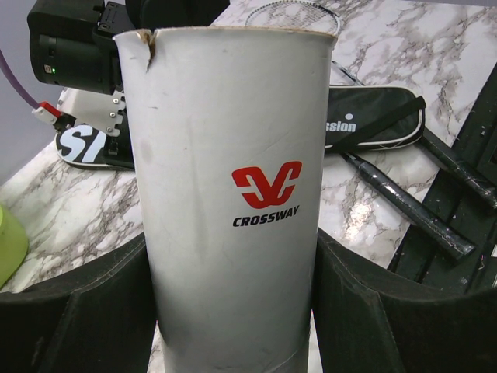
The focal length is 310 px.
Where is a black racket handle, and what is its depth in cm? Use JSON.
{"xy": [453, 245], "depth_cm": 32.7}
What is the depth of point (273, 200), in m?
0.085
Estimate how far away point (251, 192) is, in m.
0.082
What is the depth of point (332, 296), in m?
0.093
